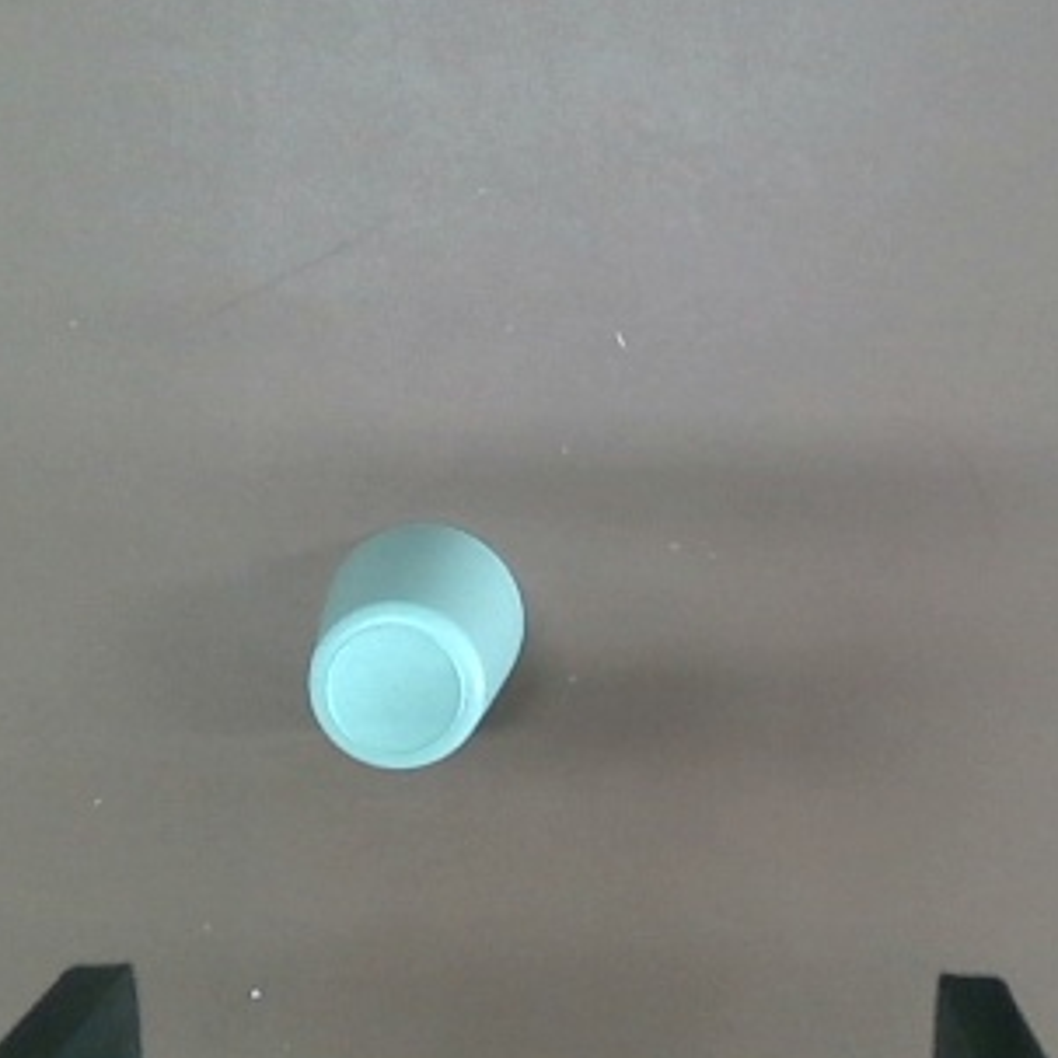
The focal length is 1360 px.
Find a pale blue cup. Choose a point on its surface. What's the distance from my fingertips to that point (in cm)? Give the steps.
Where the fingertips would meet: at (551, 1007), depth: about 16.4 cm
Pale blue cup: at (417, 647), depth: about 42.8 cm
Ahead = object depth - fingertip depth = 42.8 - 16.4 = 26.4 cm
Right of the fingertips: about -6.0 cm
Down from the fingertips: about -1.8 cm
Distance = sqrt(ahead^2 + right^2 + down^2) = sqrt(26.4^2 + (-6.0)^2 + (-1.8)^2) = 27.1 cm
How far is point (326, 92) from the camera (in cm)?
47.6
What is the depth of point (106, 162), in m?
0.48
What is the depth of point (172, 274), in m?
0.48
